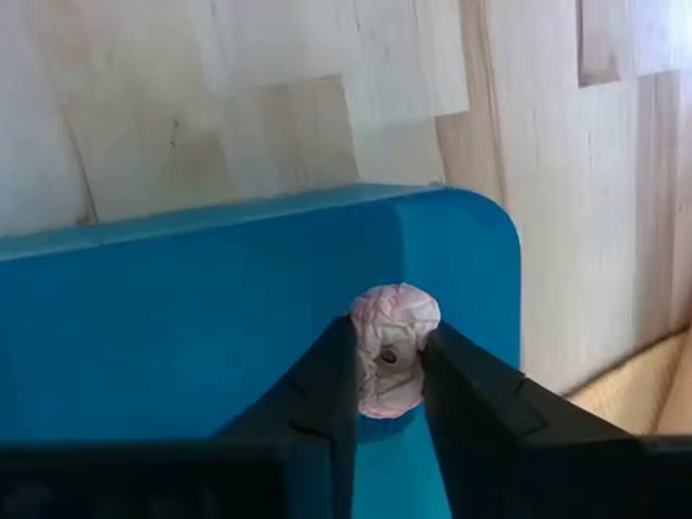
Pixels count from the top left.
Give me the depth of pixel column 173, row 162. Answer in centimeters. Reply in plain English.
In this image, the depth of pixel column 173, row 162 is roughly 15.6 centimeters.
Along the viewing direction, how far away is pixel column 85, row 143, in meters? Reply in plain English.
Relative to the camera, pixel column 85, row 143 sits at a depth of 0.150 meters.
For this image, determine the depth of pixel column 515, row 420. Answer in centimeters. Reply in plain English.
The range from the camera to pixel column 515, row 420 is 6.3 centimeters.
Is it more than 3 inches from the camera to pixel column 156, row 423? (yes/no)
Yes.
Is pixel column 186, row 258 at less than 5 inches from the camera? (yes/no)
No.
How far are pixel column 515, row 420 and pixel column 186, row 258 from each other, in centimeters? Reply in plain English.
The real-world distance between pixel column 515, row 420 and pixel column 186, row 258 is approximately 12.5 centimeters.
